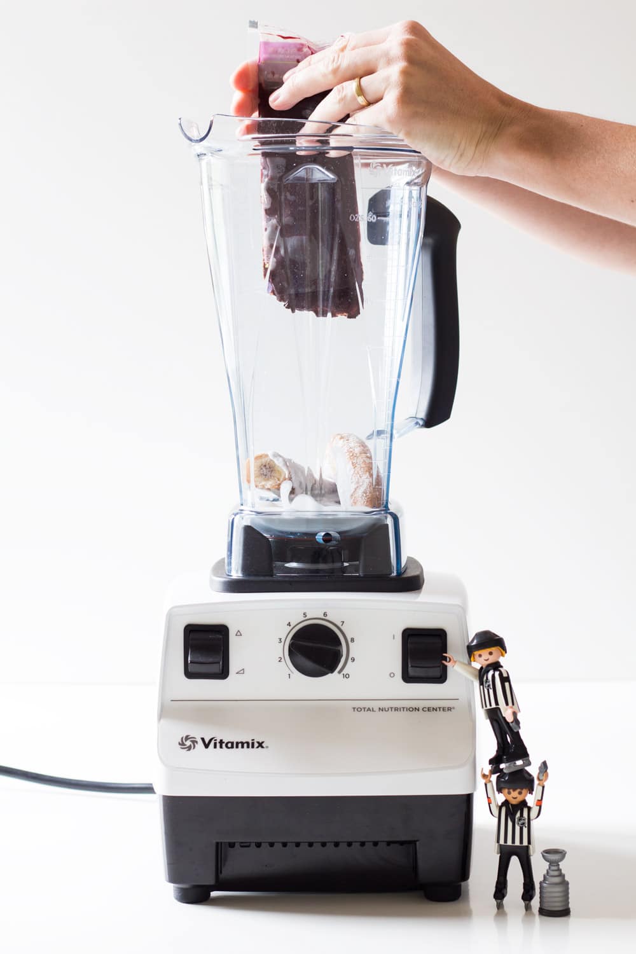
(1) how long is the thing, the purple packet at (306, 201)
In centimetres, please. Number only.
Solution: 17.6
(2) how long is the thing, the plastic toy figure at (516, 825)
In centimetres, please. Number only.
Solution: 7.8
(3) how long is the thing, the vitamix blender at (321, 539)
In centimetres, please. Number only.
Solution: 44.6
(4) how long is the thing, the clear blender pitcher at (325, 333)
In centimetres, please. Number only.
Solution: 28.3
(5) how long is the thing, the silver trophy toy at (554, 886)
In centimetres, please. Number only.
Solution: 3.8
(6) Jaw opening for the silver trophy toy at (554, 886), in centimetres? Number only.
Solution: 1.7
